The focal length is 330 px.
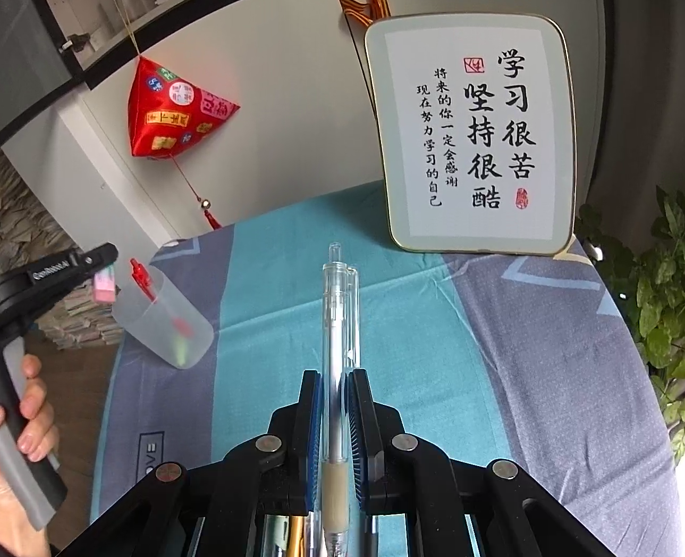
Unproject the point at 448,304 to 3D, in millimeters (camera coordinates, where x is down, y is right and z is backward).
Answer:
(23, 98, -292)

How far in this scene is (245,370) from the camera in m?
0.306

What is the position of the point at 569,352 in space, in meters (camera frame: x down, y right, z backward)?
(0.061, 0.197, -0.228)

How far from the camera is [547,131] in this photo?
239 millimetres

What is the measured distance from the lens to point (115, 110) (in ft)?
1.559

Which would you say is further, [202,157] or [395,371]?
[202,157]

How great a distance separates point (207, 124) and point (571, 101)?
1.726 feet

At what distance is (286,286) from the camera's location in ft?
1.186

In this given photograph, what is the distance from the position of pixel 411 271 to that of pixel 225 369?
215mm

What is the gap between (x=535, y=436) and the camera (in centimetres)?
19.7

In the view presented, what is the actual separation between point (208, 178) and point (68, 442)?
128.3 centimetres

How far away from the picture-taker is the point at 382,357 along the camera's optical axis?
278mm

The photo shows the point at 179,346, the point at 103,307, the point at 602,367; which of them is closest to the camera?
the point at 602,367

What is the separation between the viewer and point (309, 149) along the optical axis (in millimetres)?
610

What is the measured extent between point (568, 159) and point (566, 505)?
0.293 metres

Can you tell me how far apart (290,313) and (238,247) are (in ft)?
0.510

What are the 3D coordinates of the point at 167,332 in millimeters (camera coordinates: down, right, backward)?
(51, -172, -286)

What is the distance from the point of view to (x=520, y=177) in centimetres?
26.8

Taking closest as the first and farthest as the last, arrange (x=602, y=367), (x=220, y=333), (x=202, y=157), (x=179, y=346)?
(x=602, y=367)
(x=179, y=346)
(x=220, y=333)
(x=202, y=157)

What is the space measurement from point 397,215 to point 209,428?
0.928 feet

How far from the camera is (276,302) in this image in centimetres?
35.0

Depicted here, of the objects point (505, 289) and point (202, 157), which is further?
point (202, 157)

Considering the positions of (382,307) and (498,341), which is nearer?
(498,341)
